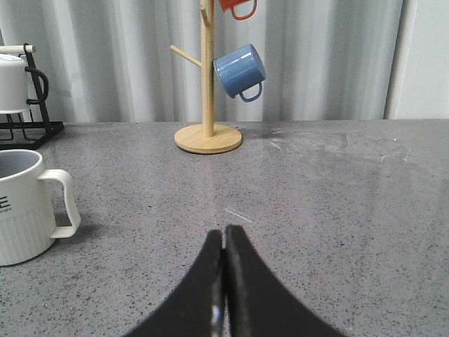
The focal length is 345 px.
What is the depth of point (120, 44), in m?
0.727
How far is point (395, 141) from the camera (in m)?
0.631
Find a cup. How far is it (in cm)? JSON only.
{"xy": [21, 211], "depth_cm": 33.1}
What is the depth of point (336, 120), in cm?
74.7
